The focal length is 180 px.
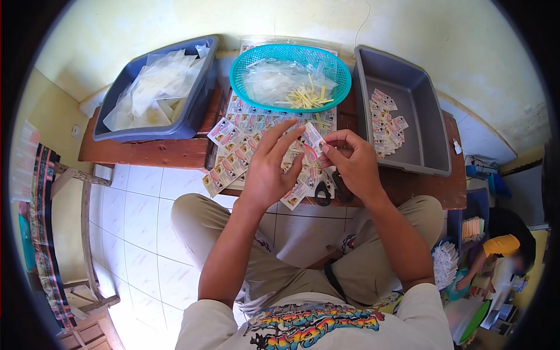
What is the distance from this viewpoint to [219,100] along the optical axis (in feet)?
1.728

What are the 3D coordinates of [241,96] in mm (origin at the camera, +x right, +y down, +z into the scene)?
(-106, -219, 410)

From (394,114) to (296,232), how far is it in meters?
0.611

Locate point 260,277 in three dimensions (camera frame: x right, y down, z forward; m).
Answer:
(-0.053, 0.232, 0.391)

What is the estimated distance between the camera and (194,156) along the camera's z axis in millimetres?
485

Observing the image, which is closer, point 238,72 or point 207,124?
point 238,72

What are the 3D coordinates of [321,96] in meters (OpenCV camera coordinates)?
(0.110, -0.242, 0.459)

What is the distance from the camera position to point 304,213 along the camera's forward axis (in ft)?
2.518

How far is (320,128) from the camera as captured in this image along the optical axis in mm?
489

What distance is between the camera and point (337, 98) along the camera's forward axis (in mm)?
410

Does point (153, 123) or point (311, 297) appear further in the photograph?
point (153, 123)

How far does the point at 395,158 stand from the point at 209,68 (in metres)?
0.606

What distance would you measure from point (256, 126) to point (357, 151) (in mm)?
305

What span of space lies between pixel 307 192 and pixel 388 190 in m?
0.252

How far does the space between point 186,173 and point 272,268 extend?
63.3cm

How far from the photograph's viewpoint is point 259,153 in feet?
0.930

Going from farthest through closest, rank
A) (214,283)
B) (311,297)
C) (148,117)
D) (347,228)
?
(347,228), (148,117), (311,297), (214,283)

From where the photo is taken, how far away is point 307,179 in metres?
0.469

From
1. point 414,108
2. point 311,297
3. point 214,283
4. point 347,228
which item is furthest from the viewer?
point 347,228

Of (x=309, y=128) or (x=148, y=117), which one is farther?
(x=148, y=117)

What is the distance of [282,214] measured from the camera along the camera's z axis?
76.3 cm

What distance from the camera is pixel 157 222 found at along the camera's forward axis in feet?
2.495

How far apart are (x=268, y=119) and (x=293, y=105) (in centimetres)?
9.0
